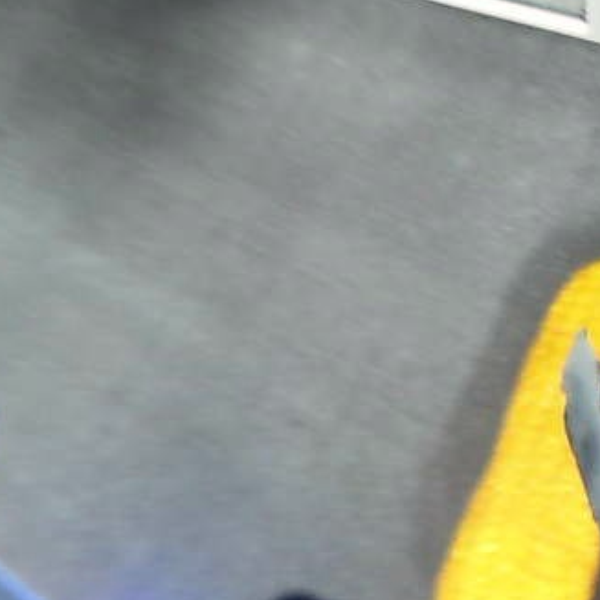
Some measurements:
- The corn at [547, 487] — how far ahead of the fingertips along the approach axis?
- 8.5 cm
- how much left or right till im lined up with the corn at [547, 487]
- 7.8 cm right
